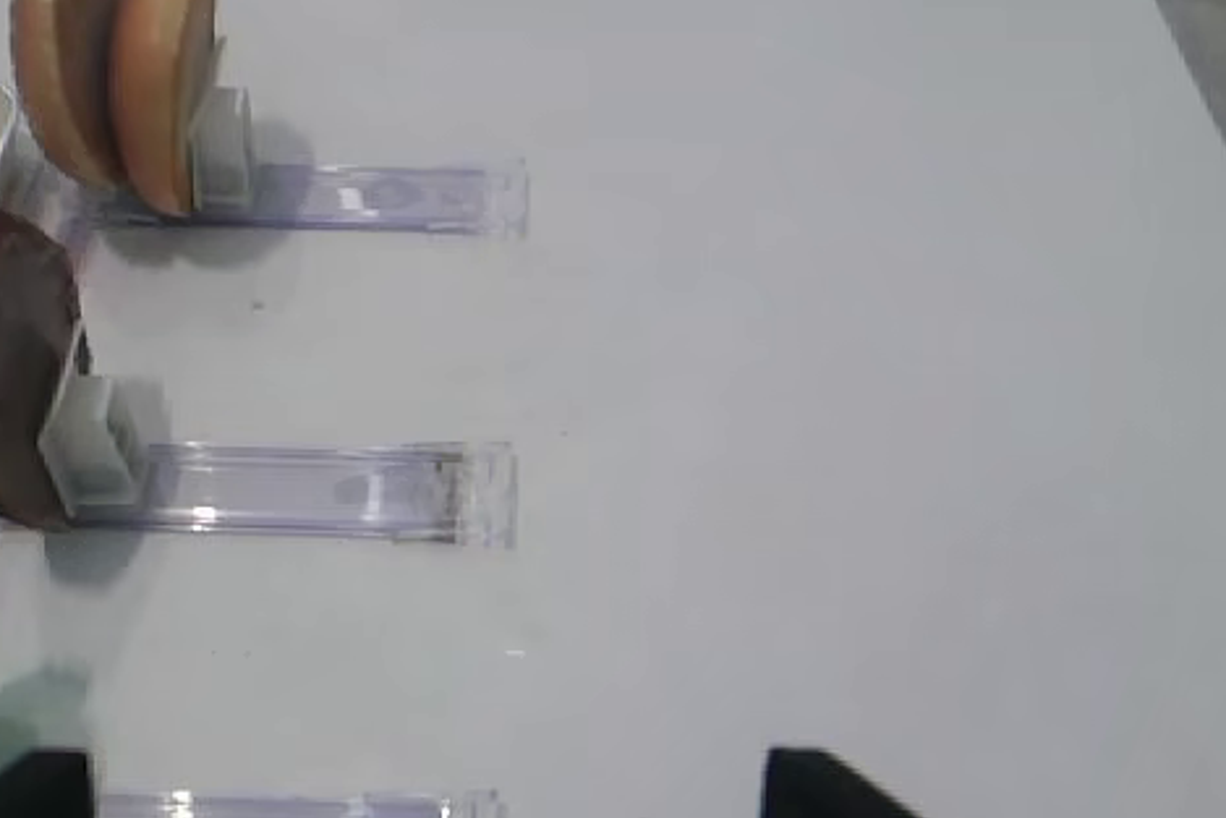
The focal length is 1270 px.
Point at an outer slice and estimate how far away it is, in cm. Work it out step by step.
Position in the image: (145, 40)
Edge pixels: (113, 89), (196, 99)
Size in pixels = sqrt((196 - 113)**2 + (99 - 89)**2) = 84 px
Real size ~ 2.6 cm
Depth = focal length * real size / size in pixels = 1270 * 2.6 / 84 = 39.3 cm
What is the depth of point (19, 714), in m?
0.331
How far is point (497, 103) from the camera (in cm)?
49.9
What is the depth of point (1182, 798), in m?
0.324
